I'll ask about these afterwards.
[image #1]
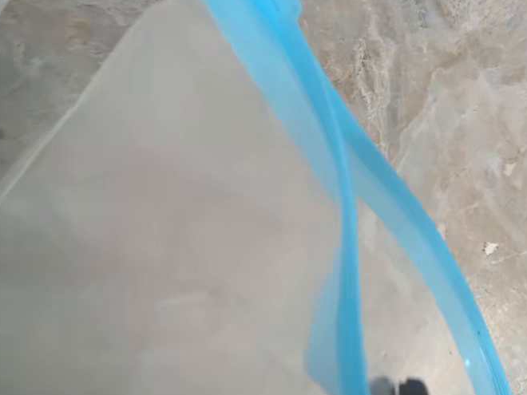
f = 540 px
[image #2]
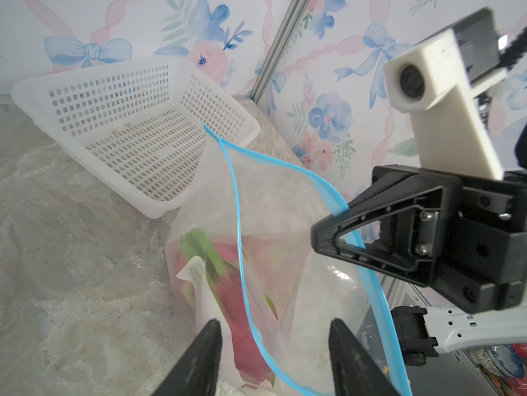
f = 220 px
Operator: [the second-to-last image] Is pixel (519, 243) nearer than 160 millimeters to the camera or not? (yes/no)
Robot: no
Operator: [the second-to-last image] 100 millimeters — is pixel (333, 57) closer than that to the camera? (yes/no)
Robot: no
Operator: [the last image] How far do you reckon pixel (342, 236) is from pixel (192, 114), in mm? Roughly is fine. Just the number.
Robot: 549
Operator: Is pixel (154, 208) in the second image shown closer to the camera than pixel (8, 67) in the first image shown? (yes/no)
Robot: no
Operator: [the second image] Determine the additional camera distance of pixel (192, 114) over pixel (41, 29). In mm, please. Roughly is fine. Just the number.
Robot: 192
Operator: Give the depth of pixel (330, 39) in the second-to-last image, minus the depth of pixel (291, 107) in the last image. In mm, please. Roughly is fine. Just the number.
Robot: -502
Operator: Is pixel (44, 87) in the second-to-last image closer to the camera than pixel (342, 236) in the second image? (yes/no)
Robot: no
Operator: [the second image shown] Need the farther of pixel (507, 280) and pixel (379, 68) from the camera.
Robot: pixel (379, 68)
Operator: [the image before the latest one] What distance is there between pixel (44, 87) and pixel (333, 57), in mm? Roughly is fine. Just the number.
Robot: 132
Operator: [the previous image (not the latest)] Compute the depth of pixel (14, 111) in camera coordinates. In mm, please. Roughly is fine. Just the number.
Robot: 270
